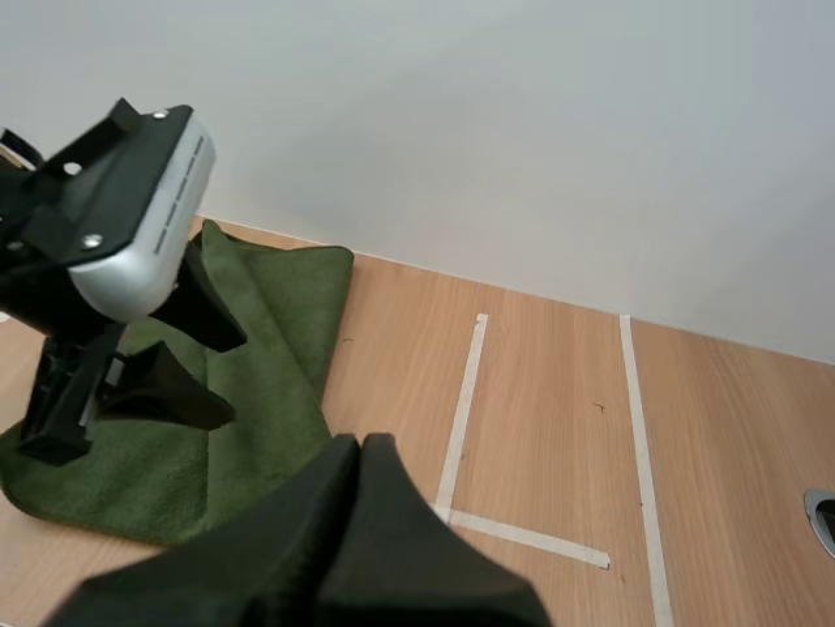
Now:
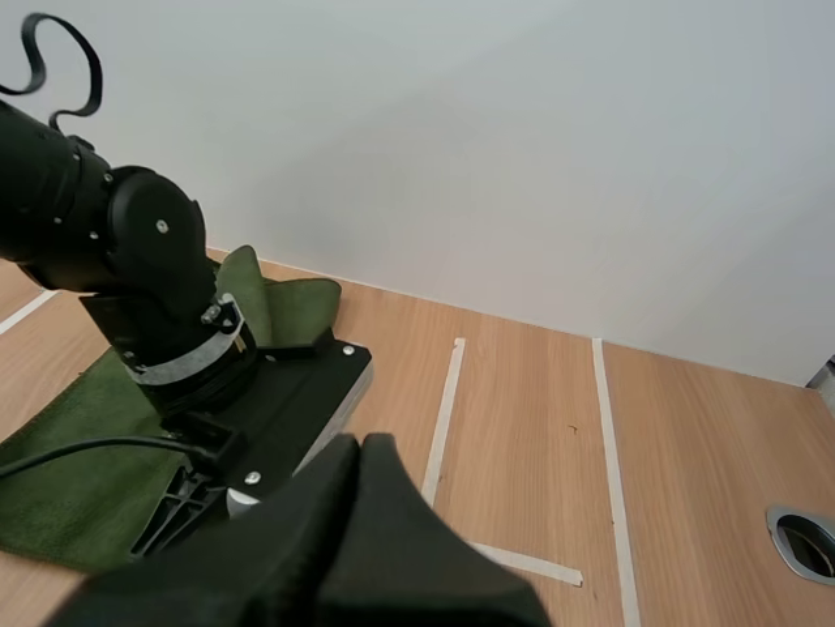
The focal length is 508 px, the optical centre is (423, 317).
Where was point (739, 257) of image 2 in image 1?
[779, 229]
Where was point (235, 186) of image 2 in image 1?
[252, 158]
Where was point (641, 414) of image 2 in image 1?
[670, 393]
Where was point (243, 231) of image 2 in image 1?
[260, 206]
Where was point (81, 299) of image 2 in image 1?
moved
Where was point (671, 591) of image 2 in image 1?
[702, 575]
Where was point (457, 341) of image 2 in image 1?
[479, 317]
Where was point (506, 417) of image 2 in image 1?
[530, 395]
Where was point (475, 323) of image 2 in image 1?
[498, 299]
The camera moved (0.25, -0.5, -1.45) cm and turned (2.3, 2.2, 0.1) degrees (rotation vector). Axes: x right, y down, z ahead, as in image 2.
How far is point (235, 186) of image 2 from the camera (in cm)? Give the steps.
In image 1: (252, 158)
Lens distortion: small
Without the rotation = (252, 158) rotated by (-2.3, -2.2, -0.1) degrees = (232, 178)
Shift in y = 178 - 186 = -8 px, too small to triangulate
Depth by eye ≈ 58.7 cm
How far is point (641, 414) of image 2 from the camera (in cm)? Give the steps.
In image 1: (670, 393)
Lens distortion: small
Without the rotation = (670, 393) rotated by (-2.3, -2.2, -0.1) degrees = (648, 412)
Shift in x = 648 - 641 = 7 px, too small to triangulate
Depth by eye ≈ 53.1 cm
